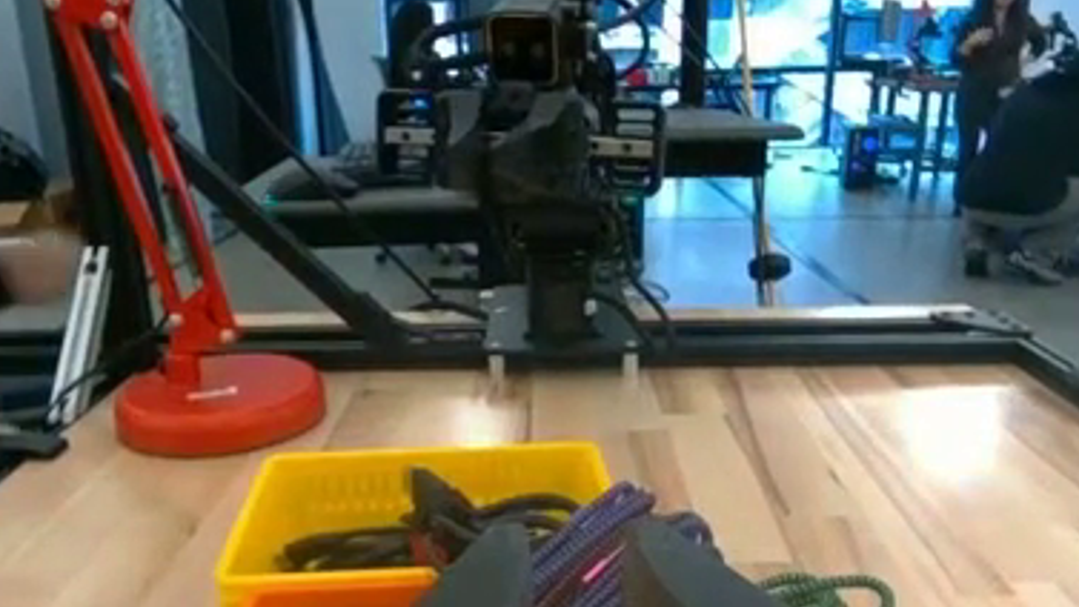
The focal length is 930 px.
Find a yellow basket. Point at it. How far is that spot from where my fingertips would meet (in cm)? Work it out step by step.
Where the fingertips would meet: pixel (585, 558), depth ≈ 10.9 cm
Yellow basket: pixel (319, 493), depth ≈ 42.9 cm
Ahead = object depth - fingertip depth = 42.9 - 10.9 = 32.0 cm
Right of the fingertips ≈ -9.1 cm
Down from the fingertips ≈ 2.5 cm
Straight-line distance = sqrt(ahead^2 + right^2 + down^2) = sqrt(32.0^2 + (-9.1)^2 + 2.5^2) = 33.4 cm
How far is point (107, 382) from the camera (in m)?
0.74
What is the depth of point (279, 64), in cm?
568.1
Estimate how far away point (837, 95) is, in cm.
476.7
